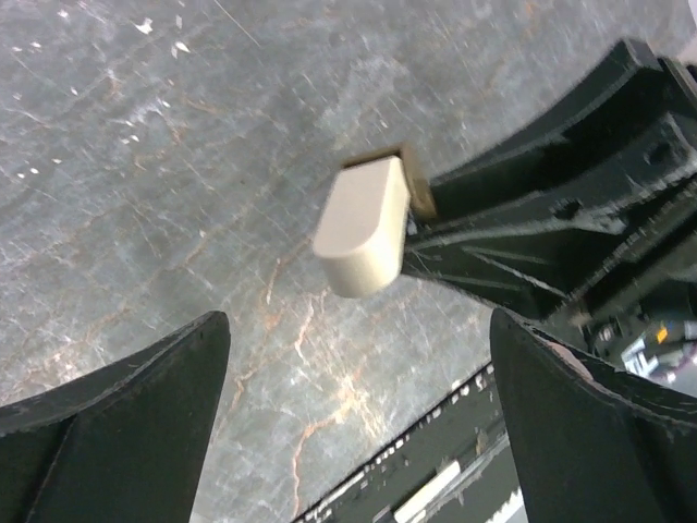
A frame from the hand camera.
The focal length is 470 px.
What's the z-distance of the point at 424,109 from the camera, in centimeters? 39.8 centimeters.
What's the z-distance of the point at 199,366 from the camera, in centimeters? 12.3 centimeters.
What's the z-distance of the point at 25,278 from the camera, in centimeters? 28.4 centimeters.
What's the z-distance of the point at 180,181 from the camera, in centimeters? 32.0 centimeters.
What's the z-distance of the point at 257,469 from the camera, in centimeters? 33.3 centimeters.
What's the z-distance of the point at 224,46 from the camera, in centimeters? 33.5 centimeters.
